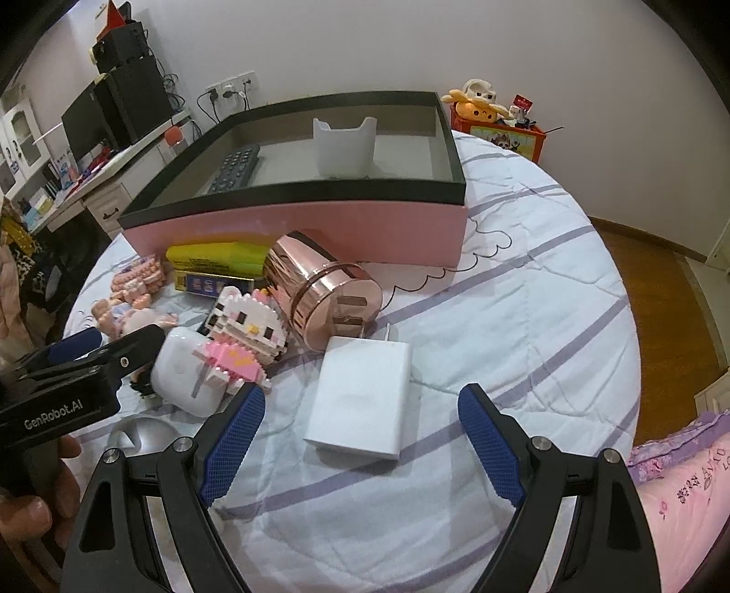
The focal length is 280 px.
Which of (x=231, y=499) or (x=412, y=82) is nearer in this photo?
(x=231, y=499)

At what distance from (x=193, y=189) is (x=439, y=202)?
0.284 metres

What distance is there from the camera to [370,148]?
0.204 meters

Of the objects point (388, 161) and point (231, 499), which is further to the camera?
point (388, 161)

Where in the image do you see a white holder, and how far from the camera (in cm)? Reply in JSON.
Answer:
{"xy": [344, 146], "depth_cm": 19.8}

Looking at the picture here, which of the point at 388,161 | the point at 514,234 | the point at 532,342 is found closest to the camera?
the point at 532,342

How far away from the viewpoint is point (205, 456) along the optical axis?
6.6cm

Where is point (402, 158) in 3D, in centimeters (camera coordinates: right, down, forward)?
(4.2, -15.4, 25.0)

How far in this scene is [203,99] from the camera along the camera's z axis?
0.829 meters

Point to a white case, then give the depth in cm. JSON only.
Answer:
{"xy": [182, 374], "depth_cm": 12.2}

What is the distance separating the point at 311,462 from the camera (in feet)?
0.370

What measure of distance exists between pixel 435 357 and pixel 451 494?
0.222 feet

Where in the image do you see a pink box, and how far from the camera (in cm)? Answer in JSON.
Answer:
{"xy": [319, 228], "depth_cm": 16.0}

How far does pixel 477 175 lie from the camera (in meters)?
0.224

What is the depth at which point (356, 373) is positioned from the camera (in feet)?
0.382

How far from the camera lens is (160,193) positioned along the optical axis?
0.716 ft

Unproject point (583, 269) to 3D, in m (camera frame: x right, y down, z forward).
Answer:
(0.163, -0.032, 0.156)

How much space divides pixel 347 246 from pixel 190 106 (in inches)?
53.96

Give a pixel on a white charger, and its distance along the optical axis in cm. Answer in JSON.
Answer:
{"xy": [360, 397], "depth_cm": 11.0}

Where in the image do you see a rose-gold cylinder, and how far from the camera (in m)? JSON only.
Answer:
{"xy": [324, 287], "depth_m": 0.121}

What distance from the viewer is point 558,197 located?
0.666 ft

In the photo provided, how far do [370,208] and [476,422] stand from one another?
11.6cm
